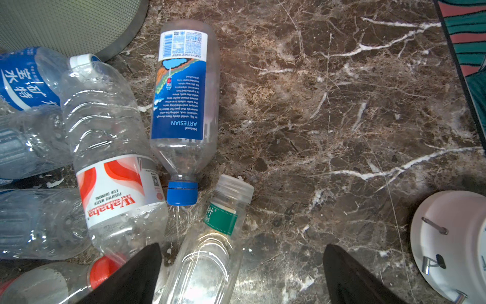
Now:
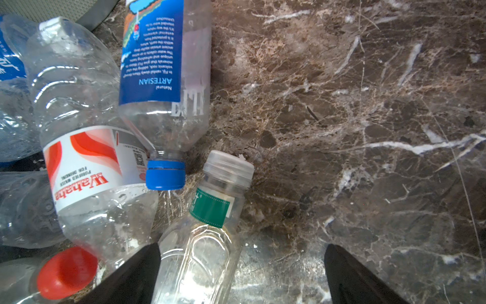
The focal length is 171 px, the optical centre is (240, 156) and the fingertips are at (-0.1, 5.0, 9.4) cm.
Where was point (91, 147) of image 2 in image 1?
[122, 173]
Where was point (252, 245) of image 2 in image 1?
[248, 249]
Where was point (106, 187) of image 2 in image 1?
[134, 206]
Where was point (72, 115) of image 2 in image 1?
[105, 145]
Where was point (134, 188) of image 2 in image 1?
[154, 206]
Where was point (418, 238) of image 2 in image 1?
[364, 239]
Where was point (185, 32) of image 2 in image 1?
[206, 86]
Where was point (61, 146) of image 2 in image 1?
[96, 171]
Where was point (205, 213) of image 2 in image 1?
[219, 224]
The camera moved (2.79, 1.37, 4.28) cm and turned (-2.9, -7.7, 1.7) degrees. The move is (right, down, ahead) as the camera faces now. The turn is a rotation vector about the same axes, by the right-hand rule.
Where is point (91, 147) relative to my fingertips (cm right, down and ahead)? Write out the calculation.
In image 1: (122, 173)
Lens distortion: small
With the camera's turn undone = (122, 173) rotated by (2.9, 7.7, -1.7) degrees = (154, 166)
Parallax in x = 154 - 91 = 63 px
Pixels from centre = 154 - 240 = -86 px
Depth = (focal length * move right - pixels from centre * move ahead) / parallax = (171 * 2.79 - (-86) * 4.28) / 63 = (477.09 - (-368.08)) / 63 = 845.17 / 63 = 13.4 cm
Right of the camera = (x - centre x) * depth / focal length = (91 - 240) * 13.4 / 171 = -11.7 cm
Down from the camera = (y - centre y) * depth / focal length = (147 - 156) * 13.4 / 171 = -0.7 cm
From the fingertips = (right, down, depth) - fingertips = (-11.7, -0.7, 13.4) - (-0.1, 5.0, 9.4) = (-11.6, -5.7, 4.0) cm
Between the fingers? no
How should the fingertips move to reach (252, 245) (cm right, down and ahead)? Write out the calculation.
In image 1: (248, 249)
Lens distortion: small
With the camera's turn undone = (248, 249) rotated by (2.9, 7.7, -1.7) degrees = (273, 239)
Parallax in x = 273 - 252 = 21 px
Pixels from centre = 273 - 240 = 33 px
Depth = (focal length * move right - pixels from centre * move ahead) / parallax = (171 * 2.79 - 33 * 4.28) / 21 = (477.09 - 141.24) / 21 = 335.85 / 21 = 16.0 cm
Right of the camera ≈ 1.1 cm
Down from the camera ≈ 7.7 cm
From the fingertips = (right, down, depth) - fingertips = (1.1, 7.7, 16.0) - (-0.1, 5.0, 9.4) = (1.2, 2.7, 6.6) cm
Between the fingers? no
